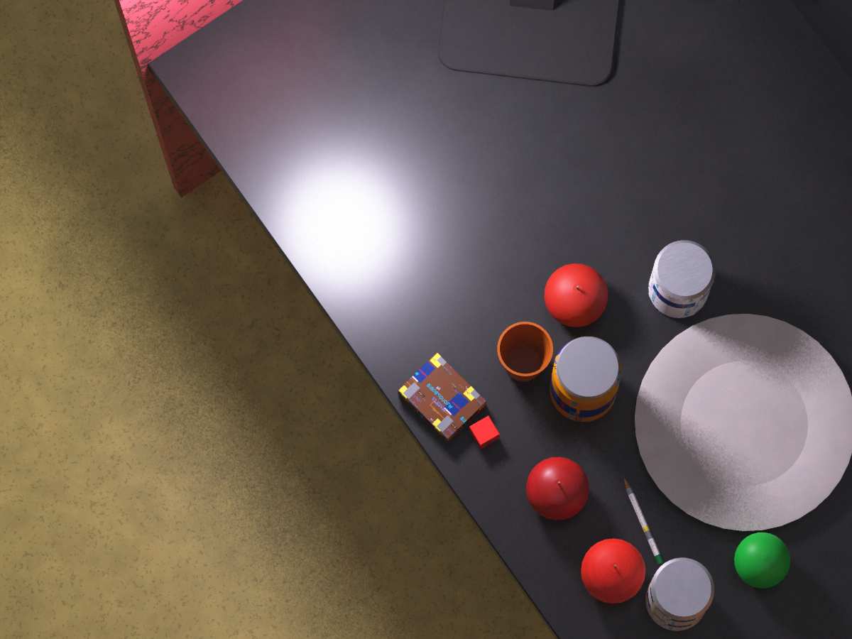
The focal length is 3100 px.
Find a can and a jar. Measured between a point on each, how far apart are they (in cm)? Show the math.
Can: pixel (681, 279), depth ≈ 371.1 cm
Jar: pixel (585, 378), depth ≈ 365.6 cm
Difference across the image ≈ 16.7 cm
Depth difference = 371.1 − 365.6 = 5.5 cm
Total distance = √(difference across the image² + depth difference²) = √(16.7² + 5.5²) = 17.6 cm
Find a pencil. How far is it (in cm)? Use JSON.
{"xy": [643, 522], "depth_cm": 375.1}
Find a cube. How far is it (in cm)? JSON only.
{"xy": [484, 432], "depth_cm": 375.6}
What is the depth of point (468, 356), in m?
3.804
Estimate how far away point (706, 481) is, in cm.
376.3
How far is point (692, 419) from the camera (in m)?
3.782
